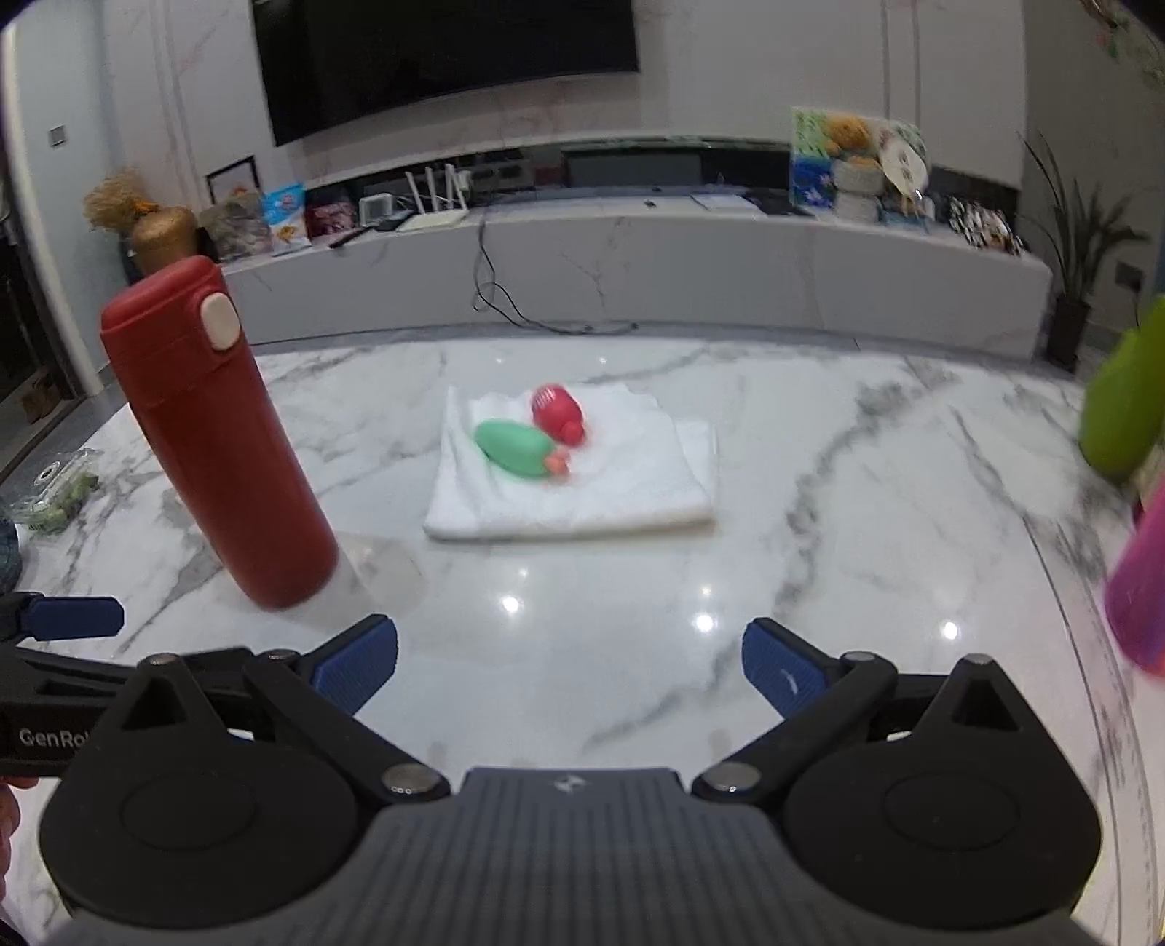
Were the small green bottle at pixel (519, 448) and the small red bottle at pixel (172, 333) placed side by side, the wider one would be the small red bottle.
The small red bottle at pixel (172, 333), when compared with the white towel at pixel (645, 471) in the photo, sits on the left.
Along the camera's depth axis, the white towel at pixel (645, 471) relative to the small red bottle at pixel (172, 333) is farther.
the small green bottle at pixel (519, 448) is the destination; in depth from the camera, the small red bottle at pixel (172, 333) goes farther
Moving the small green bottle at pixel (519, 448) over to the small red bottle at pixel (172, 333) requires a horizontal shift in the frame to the left.
